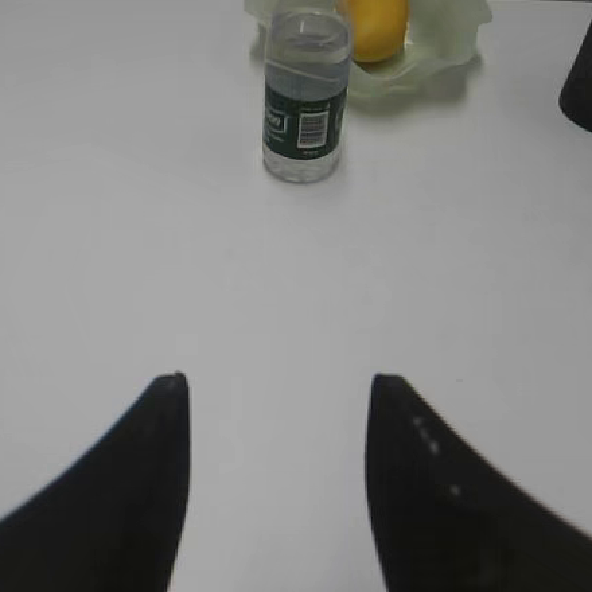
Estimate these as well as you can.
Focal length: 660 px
Relative to the jaws, the side-to-side position of the bottle is 25 millimetres to the right.
For the fingertips to be even with the bottle, the arm must advance 339 millimetres.
To point straight at the bottle, the robot's hand shifts in its camera picture up.
